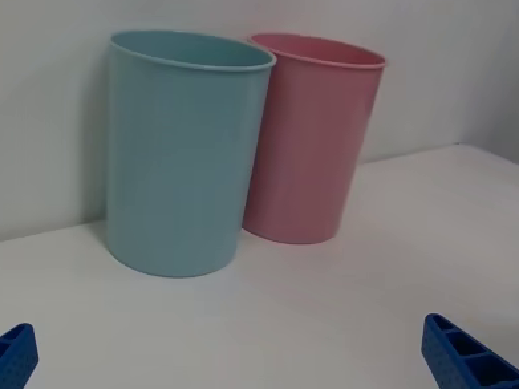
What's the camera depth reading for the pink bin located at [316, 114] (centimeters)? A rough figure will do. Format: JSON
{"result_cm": 56}
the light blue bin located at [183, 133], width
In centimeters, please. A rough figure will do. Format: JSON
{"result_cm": 14}
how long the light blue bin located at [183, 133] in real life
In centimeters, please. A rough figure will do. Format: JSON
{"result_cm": 27}
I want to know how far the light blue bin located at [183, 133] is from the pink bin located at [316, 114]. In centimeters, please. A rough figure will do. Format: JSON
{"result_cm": 16}
